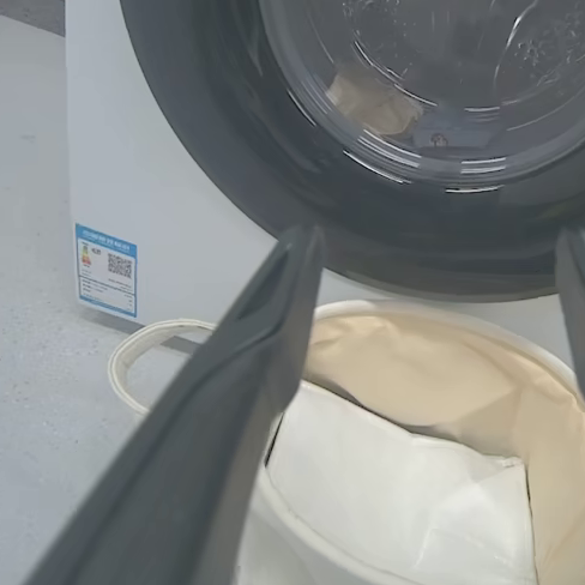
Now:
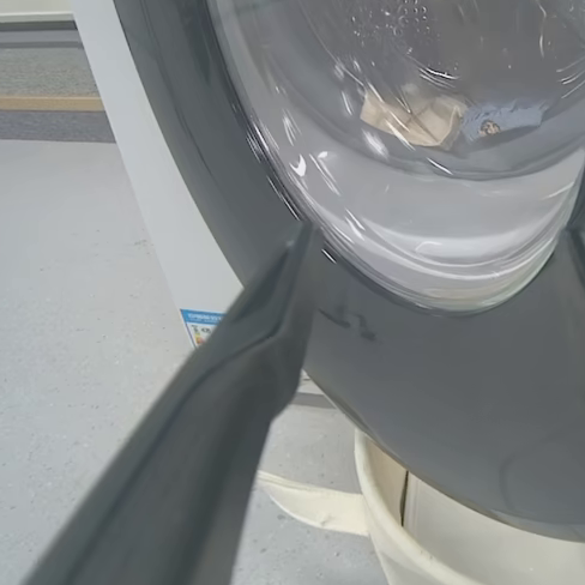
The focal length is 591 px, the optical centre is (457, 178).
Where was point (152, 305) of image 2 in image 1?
[32, 206]
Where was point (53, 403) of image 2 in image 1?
out of view
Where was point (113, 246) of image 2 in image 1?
out of view
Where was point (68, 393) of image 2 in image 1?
out of view
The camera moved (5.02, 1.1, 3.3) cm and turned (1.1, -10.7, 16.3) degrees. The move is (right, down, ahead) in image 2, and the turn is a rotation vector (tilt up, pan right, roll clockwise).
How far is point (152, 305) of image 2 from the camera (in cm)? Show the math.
Same point in image 1: (32, 206)
Lens distortion: too large to triangulate
Depth: about 87.6 cm
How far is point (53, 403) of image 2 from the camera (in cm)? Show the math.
Same point in image 1: out of view, so can't triangulate
Depth: about 72.7 cm
